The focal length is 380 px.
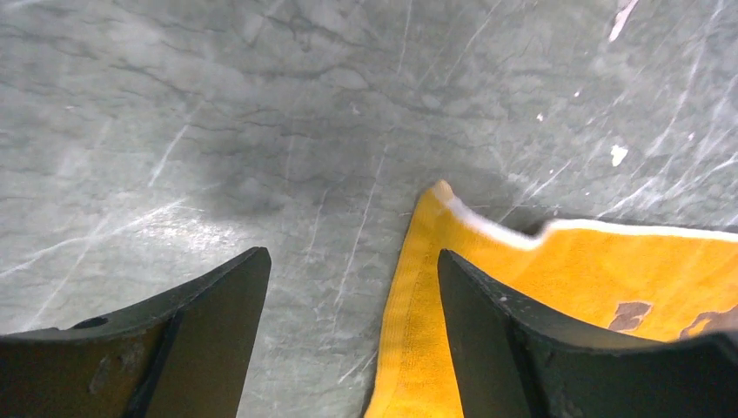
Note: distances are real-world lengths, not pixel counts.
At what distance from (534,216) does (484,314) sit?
14.4cm

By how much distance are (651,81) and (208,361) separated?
248 millimetres

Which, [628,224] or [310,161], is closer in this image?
[310,161]

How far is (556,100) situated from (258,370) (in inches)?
8.46

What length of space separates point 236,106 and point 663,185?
25.7cm

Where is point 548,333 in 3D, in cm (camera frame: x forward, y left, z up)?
(7.0, -3.4, -2.3)

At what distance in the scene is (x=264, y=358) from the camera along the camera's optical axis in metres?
0.21

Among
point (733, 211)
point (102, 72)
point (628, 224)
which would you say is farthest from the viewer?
point (733, 211)

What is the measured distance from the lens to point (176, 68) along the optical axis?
0.14 m

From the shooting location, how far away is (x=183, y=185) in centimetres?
15.9

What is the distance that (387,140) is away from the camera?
17.6 centimetres

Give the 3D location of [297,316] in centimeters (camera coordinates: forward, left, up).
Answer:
(20.1, 3.8, -5.6)

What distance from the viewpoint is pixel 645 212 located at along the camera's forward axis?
0.24 meters

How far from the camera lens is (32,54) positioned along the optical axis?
5.10 inches

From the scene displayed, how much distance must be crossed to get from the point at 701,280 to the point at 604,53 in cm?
21.2

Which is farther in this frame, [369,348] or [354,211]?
[369,348]

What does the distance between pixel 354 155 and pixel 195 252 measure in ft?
0.28

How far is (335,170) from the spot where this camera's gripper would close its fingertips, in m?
0.04

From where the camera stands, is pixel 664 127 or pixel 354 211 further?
pixel 664 127

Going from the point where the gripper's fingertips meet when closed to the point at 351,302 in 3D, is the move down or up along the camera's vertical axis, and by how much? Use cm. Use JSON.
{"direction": "down", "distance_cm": 3.3}

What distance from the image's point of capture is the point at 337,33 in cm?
15.2

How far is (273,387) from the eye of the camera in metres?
0.22

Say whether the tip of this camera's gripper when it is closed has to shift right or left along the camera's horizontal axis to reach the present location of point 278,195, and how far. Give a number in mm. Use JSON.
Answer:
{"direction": "left", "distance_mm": 35}

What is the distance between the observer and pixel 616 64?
0.632ft

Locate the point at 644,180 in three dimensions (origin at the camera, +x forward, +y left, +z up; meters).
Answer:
(0.230, -0.171, 0.019)

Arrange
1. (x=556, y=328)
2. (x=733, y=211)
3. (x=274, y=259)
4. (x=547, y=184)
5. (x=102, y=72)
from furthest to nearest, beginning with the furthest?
(x=733, y=211) → (x=547, y=184) → (x=274, y=259) → (x=102, y=72) → (x=556, y=328)

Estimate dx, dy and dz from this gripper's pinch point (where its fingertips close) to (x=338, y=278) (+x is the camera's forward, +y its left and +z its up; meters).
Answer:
(0.049, 0.009, -0.018)
